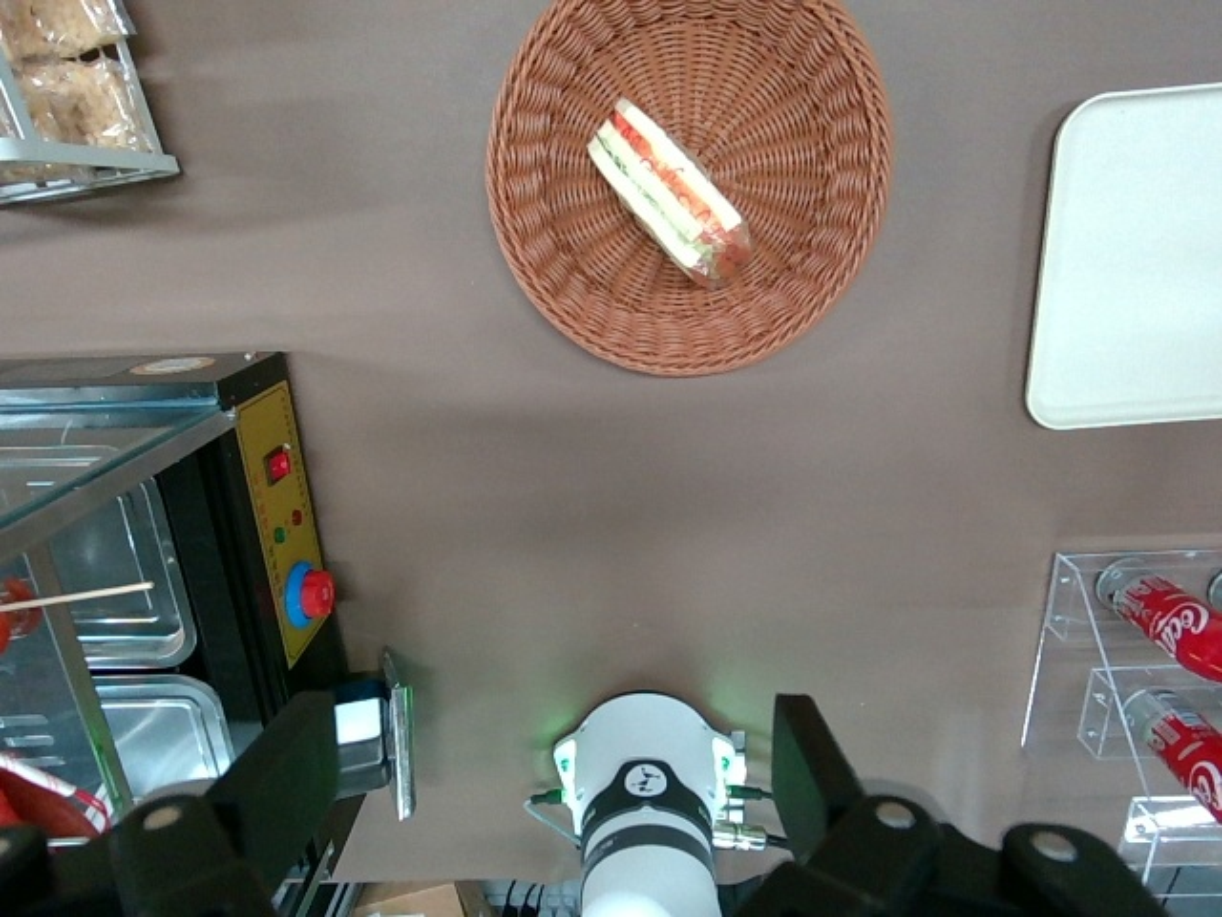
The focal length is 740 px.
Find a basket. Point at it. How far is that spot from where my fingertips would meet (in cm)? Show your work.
Where the fingertips would meet: at (561, 705), depth ≈ 16.3 cm
Basket: at (575, 287), depth ≈ 59.5 cm
Forward = object depth - fingertip depth = 59.5 - 16.3 = 43.2 cm
Right of the fingertips ≈ -2.0 cm
Down from the fingertips ≈ -19.8 cm
Straight-line distance = √(forward² + right² + down²) = √(43.2² + (-2.0)² + (-19.8)²) = 47.6 cm
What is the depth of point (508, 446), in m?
0.67
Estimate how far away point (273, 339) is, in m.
0.64
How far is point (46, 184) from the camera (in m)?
0.57
